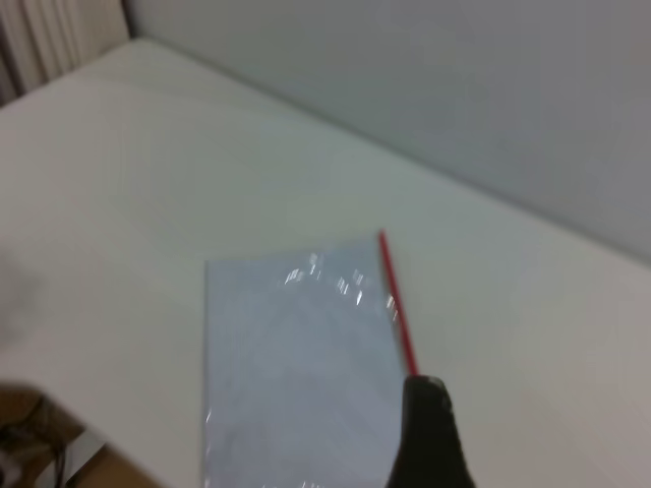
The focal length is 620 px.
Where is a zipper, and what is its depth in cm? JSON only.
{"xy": [398, 305], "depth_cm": 73.9}
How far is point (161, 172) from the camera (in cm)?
89.3
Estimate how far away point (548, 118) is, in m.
0.751
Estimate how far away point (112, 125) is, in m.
0.962
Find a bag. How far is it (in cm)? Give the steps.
Pixel: (295, 357)
Edge pixels: (205, 360), (413, 360)
Size in pixels = 413 - 205 = 208 px
Real size ≈ 23.0 cm
Depth = focal length * real size / size in pixels = 620 * 23.0 / 208 = 68.6 cm
